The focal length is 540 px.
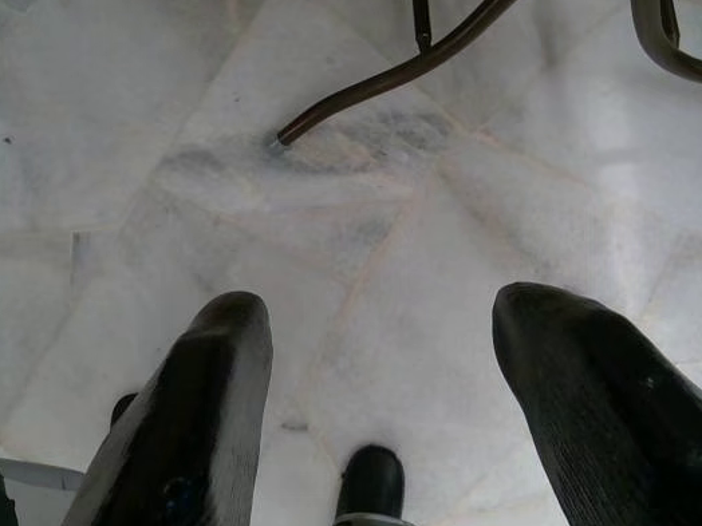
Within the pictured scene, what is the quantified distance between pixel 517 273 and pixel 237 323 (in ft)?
2.059

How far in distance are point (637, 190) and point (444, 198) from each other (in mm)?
236

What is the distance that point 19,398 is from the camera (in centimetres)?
68.5

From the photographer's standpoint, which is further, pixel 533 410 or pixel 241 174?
pixel 241 174

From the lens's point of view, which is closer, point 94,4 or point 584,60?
point 584,60

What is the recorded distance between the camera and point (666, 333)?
64.9 centimetres

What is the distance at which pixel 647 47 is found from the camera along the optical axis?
52.7cm

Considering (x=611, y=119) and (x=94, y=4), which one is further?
(x=94, y=4)

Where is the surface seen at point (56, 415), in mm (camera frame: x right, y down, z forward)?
(-378, 197, 676)

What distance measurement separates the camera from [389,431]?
25.20 inches

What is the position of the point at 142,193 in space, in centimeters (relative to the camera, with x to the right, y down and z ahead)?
(-28.7, -9.5, 73.4)

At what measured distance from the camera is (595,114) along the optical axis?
71.1 cm

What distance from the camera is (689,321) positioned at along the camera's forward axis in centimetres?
65.0

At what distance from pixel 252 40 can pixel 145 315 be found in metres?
0.415

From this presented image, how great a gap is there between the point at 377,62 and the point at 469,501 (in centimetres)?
56.7

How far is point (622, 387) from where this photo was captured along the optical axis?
66 mm

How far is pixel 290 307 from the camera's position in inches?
26.85

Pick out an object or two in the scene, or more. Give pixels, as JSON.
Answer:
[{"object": "floor", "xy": [59, 113]}]
